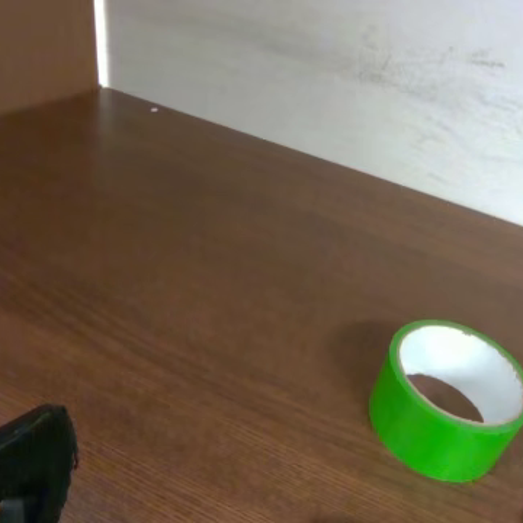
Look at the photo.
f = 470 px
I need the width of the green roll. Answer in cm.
8.1

